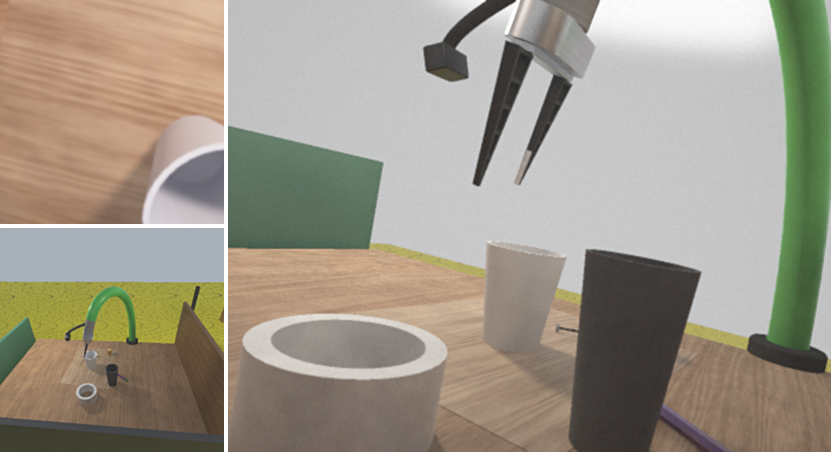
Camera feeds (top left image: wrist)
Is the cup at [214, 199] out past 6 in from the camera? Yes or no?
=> yes
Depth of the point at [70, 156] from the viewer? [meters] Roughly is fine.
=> 0.26 m
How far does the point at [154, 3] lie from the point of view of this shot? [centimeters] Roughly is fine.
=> 23 cm
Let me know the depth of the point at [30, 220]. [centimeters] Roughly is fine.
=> 27 cm
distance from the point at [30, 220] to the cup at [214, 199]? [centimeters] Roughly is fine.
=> 15 cm
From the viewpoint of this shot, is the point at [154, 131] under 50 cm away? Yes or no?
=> yes
